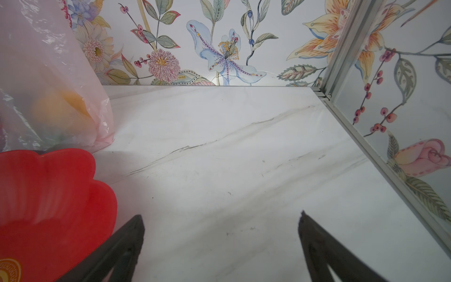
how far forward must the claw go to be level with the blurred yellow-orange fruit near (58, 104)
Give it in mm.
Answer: 171
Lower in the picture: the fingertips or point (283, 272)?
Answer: point (283, 272)
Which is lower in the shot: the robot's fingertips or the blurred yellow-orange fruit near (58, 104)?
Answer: the robot's fingertips
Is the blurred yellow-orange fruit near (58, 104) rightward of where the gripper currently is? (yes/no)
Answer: no
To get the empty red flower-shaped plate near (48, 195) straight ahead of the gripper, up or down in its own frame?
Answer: down
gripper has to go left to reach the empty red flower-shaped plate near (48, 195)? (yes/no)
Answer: yes
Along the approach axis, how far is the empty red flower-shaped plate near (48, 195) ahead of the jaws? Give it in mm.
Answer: 71
